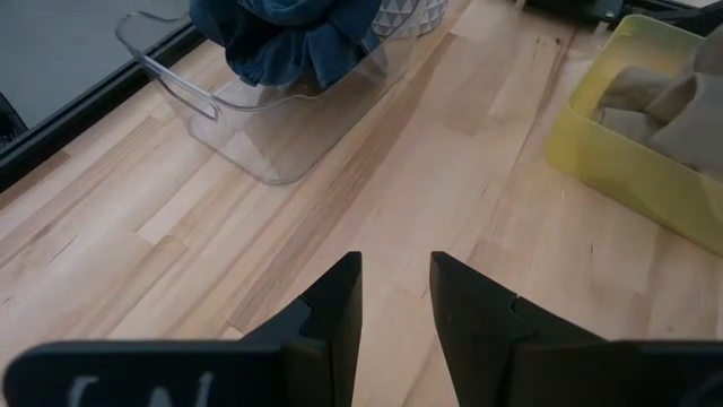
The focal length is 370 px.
In this image, the cloth at [285, 39] sits on the gripper's left.
Relative to where the jaws point in the wrist view, the cloth at [285, 39] is 8.3 cm up.
The forward offset of the cloth at [285, 39] from the gripper's fingertips along the tool axis is 23.3 cm.
